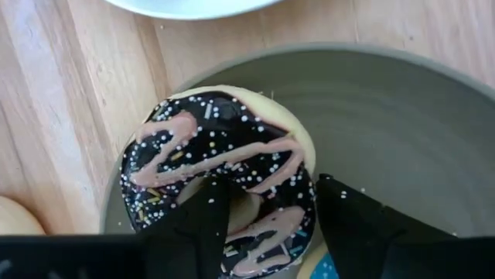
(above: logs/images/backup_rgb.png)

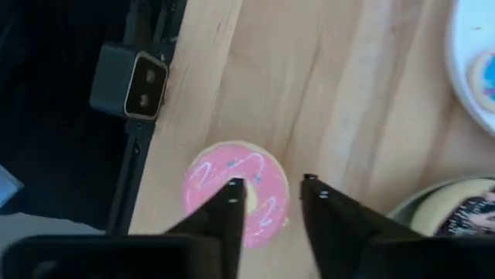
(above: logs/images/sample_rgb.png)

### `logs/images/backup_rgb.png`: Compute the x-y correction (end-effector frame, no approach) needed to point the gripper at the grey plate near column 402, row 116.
5.2 cm to the right and 2.9 cm up

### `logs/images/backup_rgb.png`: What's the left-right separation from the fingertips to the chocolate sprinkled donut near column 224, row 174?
1.9 cm to the left

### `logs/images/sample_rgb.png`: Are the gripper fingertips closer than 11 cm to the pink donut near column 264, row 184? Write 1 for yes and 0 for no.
1

